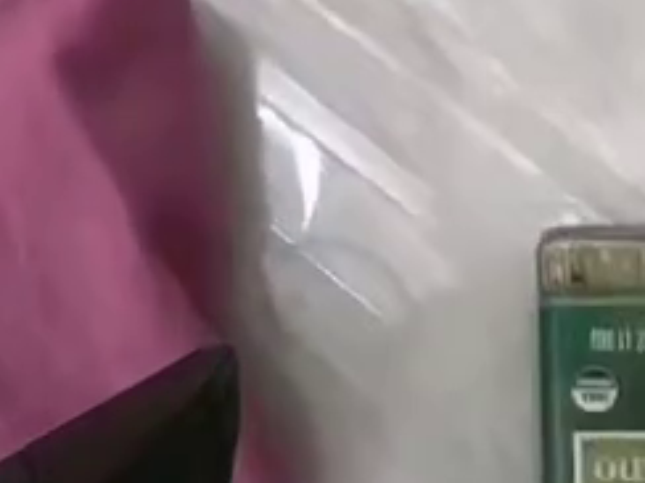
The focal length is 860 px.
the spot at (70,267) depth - 15.7 cm.
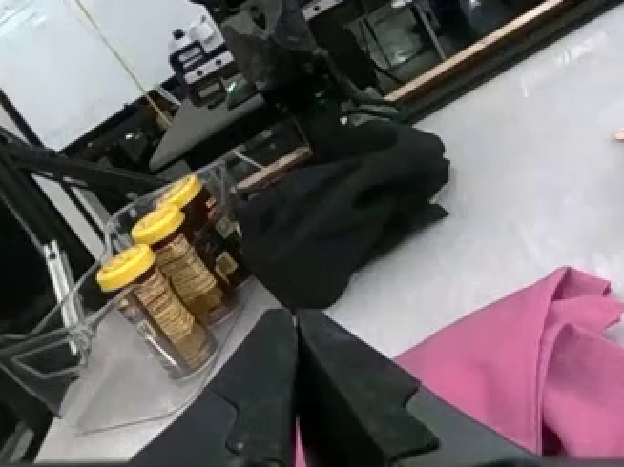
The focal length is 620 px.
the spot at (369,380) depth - 7.8 cm.
